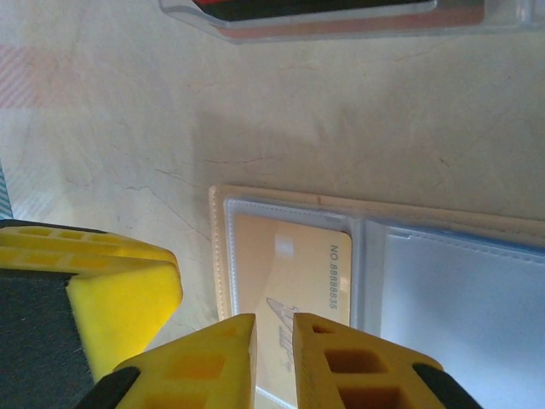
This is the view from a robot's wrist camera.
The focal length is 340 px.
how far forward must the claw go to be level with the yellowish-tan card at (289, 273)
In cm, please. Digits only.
4.2
